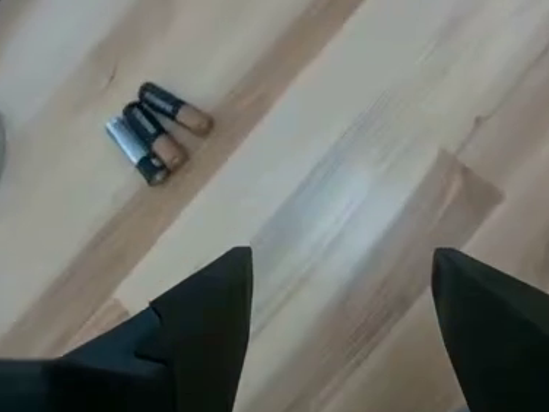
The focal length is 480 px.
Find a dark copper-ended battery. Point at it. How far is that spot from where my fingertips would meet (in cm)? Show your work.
Where the fingertips would meet: pixel (344, 274), depth: about 11.0 cm
Dark copper-ended battery: pixel (158, 100), depth: about 28.8 cm
Ahead = object depth - fingertip depth = 28.8 - 11.0 = 17.8 cm
Right of the fingertips: about -9.7 cm
Down from the fingertips: about -7.5 cm
Total distance = sqrt(ahead^2 + right^2 + down^2) = sqrt(17.8^2 + (-9.7)^2 + (-7.5)^2) = 21.6 cm
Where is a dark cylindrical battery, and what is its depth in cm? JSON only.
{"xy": [148, 164], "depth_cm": 28.2}
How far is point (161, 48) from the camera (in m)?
0.310
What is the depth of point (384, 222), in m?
0.256
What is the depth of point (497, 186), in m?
0.246
